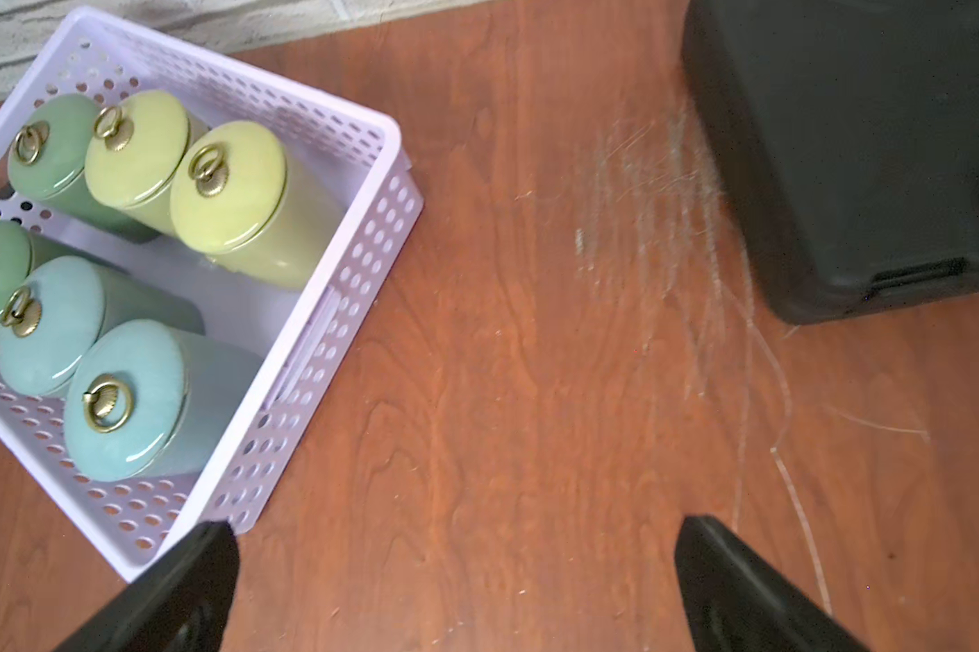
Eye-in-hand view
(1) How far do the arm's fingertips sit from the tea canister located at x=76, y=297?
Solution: About 295 millimetres.
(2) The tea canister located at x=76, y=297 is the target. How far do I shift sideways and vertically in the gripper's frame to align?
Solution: Left by 231 millimetres, down by 42 millimetres.
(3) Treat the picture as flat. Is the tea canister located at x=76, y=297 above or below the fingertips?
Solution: Above.
